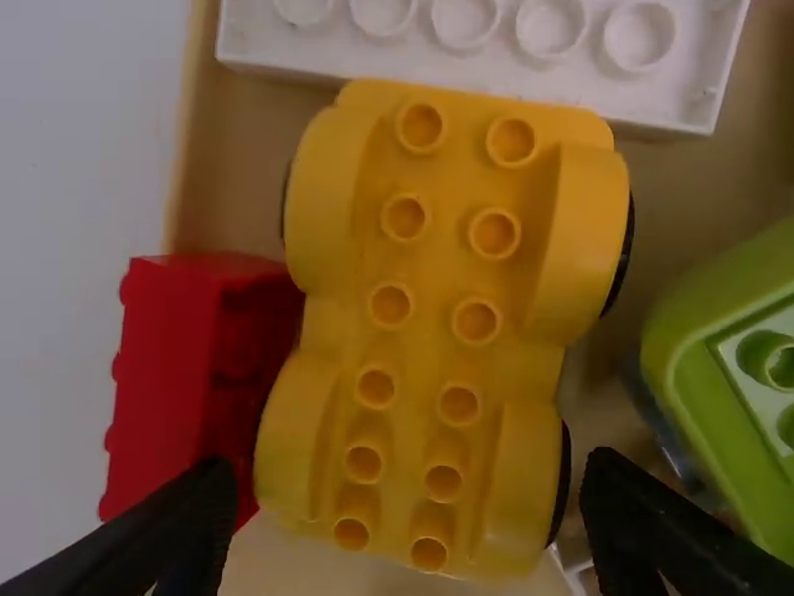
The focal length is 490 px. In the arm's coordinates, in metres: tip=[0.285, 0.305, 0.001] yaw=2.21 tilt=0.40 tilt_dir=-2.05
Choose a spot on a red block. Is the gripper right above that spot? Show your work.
Red block: at (161, 386)
Going straight down, the gripper lands at: (410, 478)
Error right in the image ≈ -0.046 m
Error up in the image ≈ 0.018 m
Image right, in the arm's axes = (cos(yaw), sin(yaw)) = (cos(2.21), sin(2.21)) = (-0.597, 0.803)
Image up, in the arm's axes = (-sin(yaw), cos(yaw)) = (-0.803, -0.597)
Move = error right * image right + error up * image up = -0.046 * (-0.597, 0.803) + 0.018 * (-0.803, -0.597) = (0.013, -0.048) m
Target = tip + move = (0.285, 0.305) + (0.013, -0.048) = (0.298, 0.257) m
Length of the move = sqrt(0.013^2 + (-0.048)^2) = 0.050 m
Lined up (within 0.02 m)? 0.050 >= 0.02, so no
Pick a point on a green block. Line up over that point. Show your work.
Green block: at (721, 309)
Going straight down, the gripper lands at: (410, 478)
Error right in the image ≈ 0.049 m
Error up in the image ≈ 0.036 m
Image right, in the arm's axes = (cos(yaw), sin(yaw)) = (cos(2.21), sin(2.21)) = (-0.597, 0.803)
Image up, in the arm's axes = (-sin(yaw), cos(yaw)) = (-0.803, -0.597)
Move = error right * image right + error up * image up = 0.049 * (-0.597, 0.803) + 0.036 * (-0.803, -0.597) = (-0.058, 0.018) m
Target = tip + move = (0.285, 0.305) + (-0.058, 0.018) = (0.227, 0.323) m
Length of the move = sqrt((-0.058)^2 + 0.018^2) = 0.061 m
Lined up already (within 0.02 m)? 0.061 >= 0.02, so no
